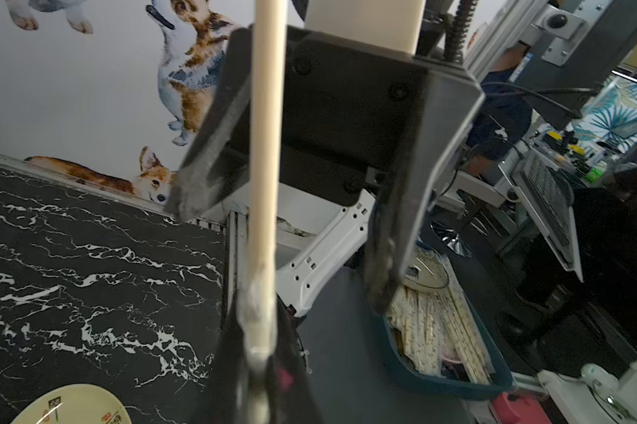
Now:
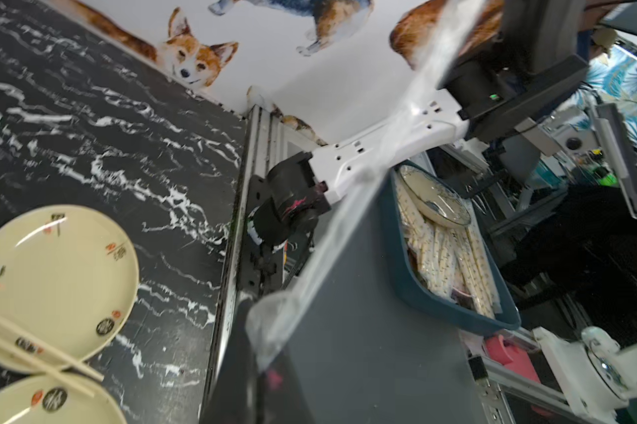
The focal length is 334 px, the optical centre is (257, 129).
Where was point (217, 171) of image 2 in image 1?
[201, 298]
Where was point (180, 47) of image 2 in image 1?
[153, 177]
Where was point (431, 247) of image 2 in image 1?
[415, 320]
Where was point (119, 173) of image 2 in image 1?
[108, 332]
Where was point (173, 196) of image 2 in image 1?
[161, 339]
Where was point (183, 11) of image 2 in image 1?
[151, 148]
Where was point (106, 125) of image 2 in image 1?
[91, 283]
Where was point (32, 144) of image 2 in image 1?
[25, 327]
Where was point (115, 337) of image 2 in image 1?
out of view
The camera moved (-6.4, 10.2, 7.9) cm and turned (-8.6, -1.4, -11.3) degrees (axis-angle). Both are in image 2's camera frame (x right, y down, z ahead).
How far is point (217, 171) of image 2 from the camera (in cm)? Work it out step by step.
Match in image 1: (201, 298)
Lens distortion: small, but non-square pixels can throw off triangulation
Depth by eye ≈ 56.2 cm
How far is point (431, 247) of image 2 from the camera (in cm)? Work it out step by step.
Match in image 1: (415, 320)
Lens distortion: small, but non-square pixels can throw off triangulation
Depth by eye ≈ 64.0 cm
